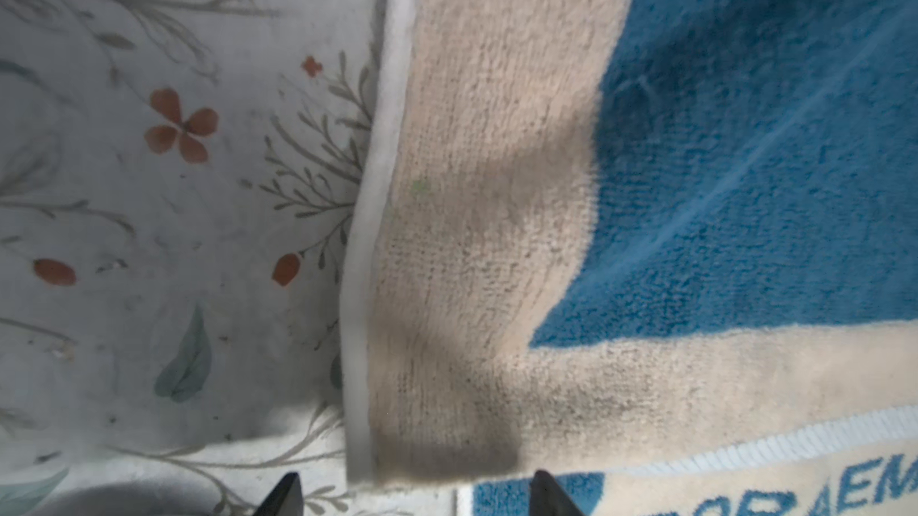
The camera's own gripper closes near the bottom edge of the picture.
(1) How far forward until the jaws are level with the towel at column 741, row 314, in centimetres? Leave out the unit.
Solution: 2.8
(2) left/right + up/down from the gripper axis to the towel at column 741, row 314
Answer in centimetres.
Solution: right: 9.2, then up: 3.1
